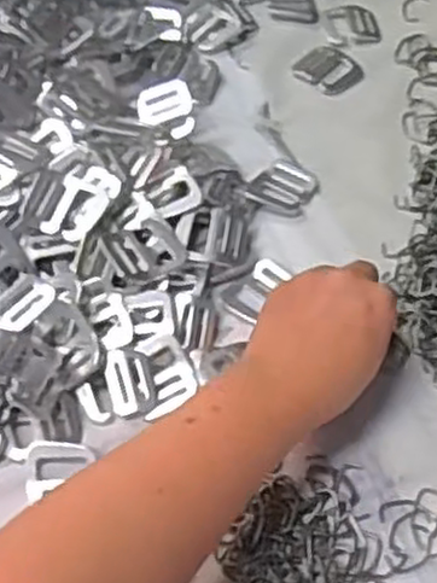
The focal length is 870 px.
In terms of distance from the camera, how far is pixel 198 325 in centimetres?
54.3

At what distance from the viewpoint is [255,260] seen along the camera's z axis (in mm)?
583

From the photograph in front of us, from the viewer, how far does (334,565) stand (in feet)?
1.492

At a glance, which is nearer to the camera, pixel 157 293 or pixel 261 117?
pixel 157 293

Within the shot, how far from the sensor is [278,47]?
0.713 m

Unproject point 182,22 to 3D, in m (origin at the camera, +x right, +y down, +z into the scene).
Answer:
(-0.026, -0.208, 0.717)

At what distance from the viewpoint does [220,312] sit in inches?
21.91

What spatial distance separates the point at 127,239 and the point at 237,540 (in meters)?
0.202

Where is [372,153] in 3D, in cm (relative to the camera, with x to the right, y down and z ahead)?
(11.2, -9.9, 63.9)

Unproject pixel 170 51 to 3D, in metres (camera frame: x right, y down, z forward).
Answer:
(-0.034, -0.180, 0.693)

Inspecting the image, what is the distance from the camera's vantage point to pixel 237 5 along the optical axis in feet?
2.421

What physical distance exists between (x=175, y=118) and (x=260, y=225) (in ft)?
0.329

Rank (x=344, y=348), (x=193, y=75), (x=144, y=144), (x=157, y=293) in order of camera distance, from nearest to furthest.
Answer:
1. (x=344, y=348)
2. (x=157, y=293)
3. (x=144, y=144)
4. (x=193, y=75)

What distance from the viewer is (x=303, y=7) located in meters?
0.740

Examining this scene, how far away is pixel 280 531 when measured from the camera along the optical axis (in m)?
0.464

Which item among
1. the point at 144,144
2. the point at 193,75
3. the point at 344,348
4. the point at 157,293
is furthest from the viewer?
the point at 193,75

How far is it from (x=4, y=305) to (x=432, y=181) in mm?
296

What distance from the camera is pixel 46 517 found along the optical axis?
355 mm

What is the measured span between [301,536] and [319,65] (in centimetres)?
38.8

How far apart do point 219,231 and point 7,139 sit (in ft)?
0.466

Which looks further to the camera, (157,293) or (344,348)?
(157,293)

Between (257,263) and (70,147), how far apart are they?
139 millimetres
